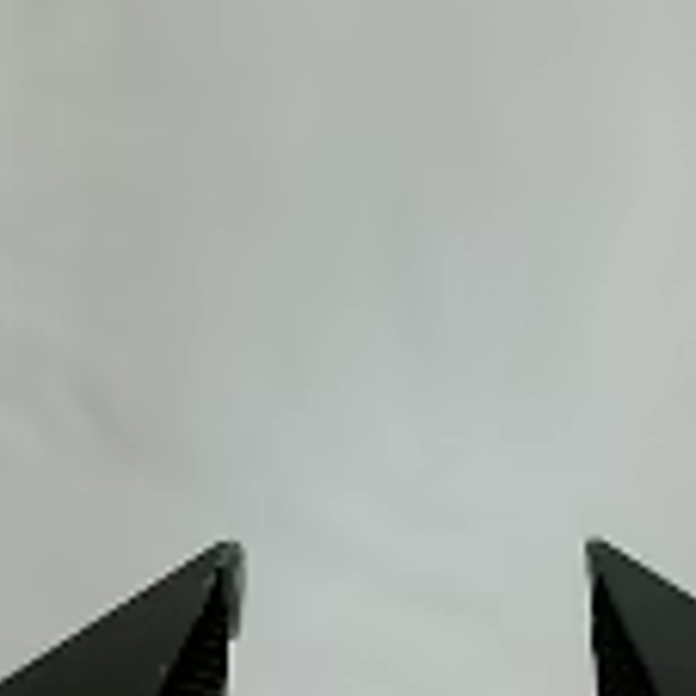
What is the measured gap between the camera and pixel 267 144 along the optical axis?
336 mm

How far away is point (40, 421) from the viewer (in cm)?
38.8

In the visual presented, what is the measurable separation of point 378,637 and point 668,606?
20.8 centimetres

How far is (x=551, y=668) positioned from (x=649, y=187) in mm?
115

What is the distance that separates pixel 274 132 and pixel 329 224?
26 mm

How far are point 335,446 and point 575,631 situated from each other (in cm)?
7.2

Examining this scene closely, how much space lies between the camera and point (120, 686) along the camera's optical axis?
124 millimetres

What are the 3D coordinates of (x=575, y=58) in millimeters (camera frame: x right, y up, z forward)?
(48, 60, 296)

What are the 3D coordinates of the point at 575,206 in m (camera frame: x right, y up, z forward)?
(0.049, 0.030, 0.303)

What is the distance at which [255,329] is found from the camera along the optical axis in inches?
13.72

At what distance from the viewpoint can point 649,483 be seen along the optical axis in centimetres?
30.7

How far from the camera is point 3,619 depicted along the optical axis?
0.41 meters

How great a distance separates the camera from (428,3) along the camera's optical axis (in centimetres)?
30.9

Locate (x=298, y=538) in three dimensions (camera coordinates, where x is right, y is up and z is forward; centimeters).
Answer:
(-1.2, -4.8, 35.5)

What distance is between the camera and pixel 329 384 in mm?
342

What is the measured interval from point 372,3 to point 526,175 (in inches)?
2.06

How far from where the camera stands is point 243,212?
0.34 m

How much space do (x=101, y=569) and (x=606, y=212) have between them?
177mm
